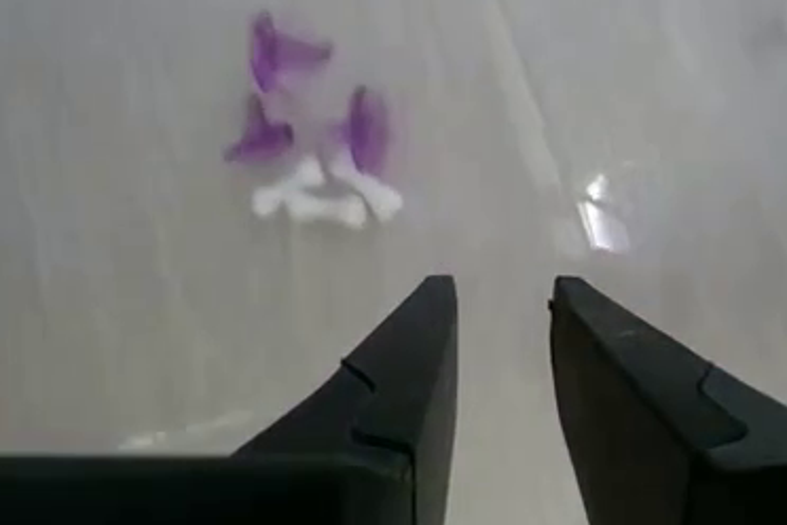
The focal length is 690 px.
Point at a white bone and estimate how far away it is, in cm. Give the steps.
Location: (383, 200)
Opposite edges: (337, 155), (394, 212)
Apparent span = √((394 - 337)² + (212 - 155)²) = 81 px
Physical span ≈ 2.4 cm
Distance from the camera = focal length × physical span / apparent span = 690 × 2.4 / 81 = 20.4 cm
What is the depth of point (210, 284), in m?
0.217
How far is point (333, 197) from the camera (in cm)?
20.2
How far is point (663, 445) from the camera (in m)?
0.066
